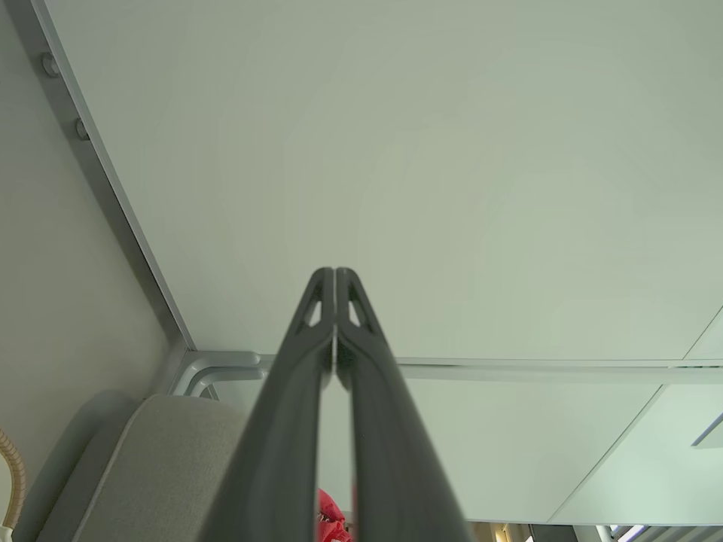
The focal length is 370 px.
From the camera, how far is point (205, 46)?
It's about 464 mm away.
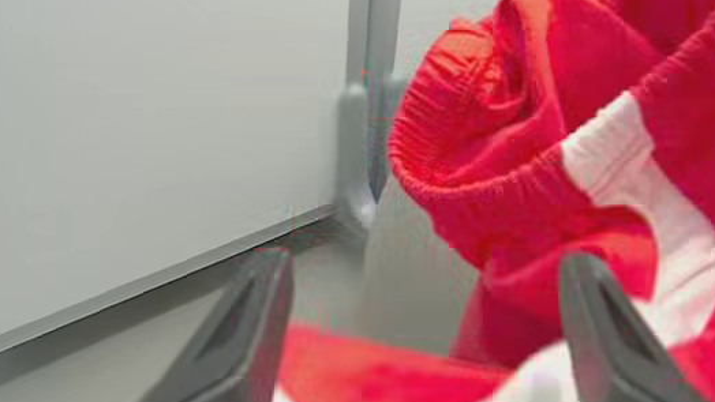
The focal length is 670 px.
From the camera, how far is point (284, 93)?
It's about 746 mm away.
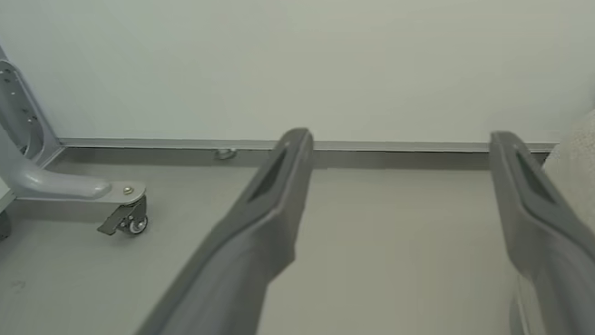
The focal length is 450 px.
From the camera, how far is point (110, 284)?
It's about 732 mm away.
